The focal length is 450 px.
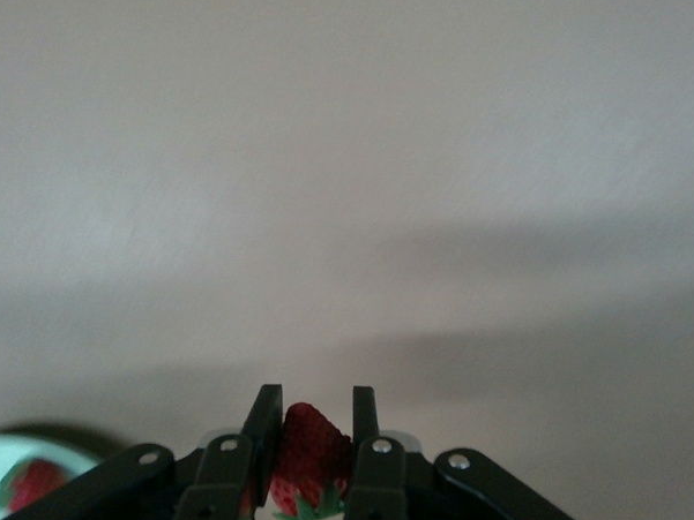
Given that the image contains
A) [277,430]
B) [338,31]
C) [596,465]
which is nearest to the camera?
[277,430]

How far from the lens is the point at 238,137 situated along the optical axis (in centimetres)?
25.2

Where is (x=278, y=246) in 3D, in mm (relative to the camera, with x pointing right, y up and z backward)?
(-39, 8, -257)

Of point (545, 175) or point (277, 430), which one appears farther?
point (545, 175)

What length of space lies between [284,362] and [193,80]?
0.169m

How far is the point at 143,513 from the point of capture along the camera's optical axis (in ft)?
0.344

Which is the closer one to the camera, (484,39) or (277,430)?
(277,430)

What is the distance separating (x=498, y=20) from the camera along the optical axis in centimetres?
25.1

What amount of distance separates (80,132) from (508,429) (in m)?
0.304

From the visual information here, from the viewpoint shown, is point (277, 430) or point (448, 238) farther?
point (448, 238)

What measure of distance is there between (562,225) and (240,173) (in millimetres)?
188

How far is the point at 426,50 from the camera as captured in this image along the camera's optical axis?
9.88 inches

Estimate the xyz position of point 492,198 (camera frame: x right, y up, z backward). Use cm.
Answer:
(8.4, 3.5, -25.8)

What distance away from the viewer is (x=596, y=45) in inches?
9.98

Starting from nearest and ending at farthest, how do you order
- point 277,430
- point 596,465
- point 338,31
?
point 277,430, point 338,31, point 596,465

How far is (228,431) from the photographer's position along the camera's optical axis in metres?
0.263

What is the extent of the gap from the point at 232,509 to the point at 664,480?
29.7 centimetres

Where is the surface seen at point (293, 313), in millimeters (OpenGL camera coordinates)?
(-31, -31, -260)

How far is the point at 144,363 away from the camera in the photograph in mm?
260

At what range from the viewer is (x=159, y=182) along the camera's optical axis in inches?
9.97

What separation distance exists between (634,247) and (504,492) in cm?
22.0

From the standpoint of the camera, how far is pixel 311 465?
139 millimetres

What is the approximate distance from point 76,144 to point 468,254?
23.2 cm
